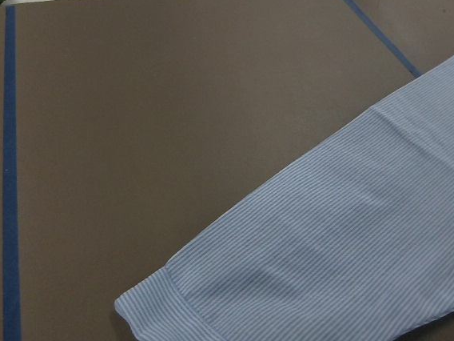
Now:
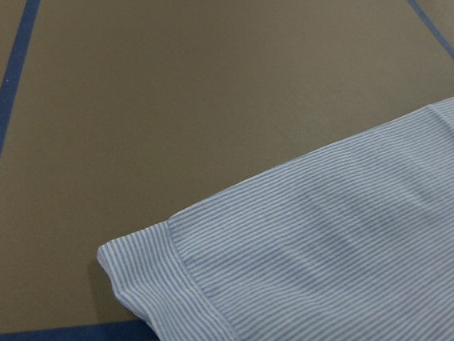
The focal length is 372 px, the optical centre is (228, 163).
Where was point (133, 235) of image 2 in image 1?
[139, 285]
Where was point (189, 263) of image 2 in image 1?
[189, 298]
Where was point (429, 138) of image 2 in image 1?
[376, 136]
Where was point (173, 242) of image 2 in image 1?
[173, 282]
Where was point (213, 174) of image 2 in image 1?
[195, 215]
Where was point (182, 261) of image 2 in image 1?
[183, 297]
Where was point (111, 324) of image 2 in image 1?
out of view
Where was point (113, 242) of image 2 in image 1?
[125, 294]
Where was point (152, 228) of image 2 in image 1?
[153, 275]
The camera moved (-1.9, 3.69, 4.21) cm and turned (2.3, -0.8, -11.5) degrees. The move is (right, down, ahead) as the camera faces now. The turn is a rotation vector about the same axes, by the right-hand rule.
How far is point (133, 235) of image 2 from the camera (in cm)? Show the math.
In image 1: (139, 285)
Lens distortion: small
Corrected for the turn = (139, 285) rotated by (-2.3, 0.8, 11.5) degrees = (119, 281)
Shift in y = 281 - 235 = 46 px
Pixels from centre = 281 - 163 = 118 px
Depth = (focal length × move down - pixels from centre × move ahead) / shift = (372 × 3.69 - 118 × 4.21) / 46 = (1372.68 - 496.78) / 46 = 875.9 / 46 = 19.0 cm
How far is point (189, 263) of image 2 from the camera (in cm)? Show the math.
In image 1: (189, 298)
Lens distortion: small
Corrected for the turn = (189, 298) rotated by (-2.3, 0.8, 11.5) degrees = (166, 305)
Shift in y = 305 - 263 = 42 px
Pixels from centre = 305 - 163 = 142 px
Depth = (focal length × move down - pixels from centre × move ahead) / shift = (372 × 3.69 - 142 × 4.21) / 42 = (1372.68 - 597.82) / 42 = 774.86 / 42 = 18.4 cm
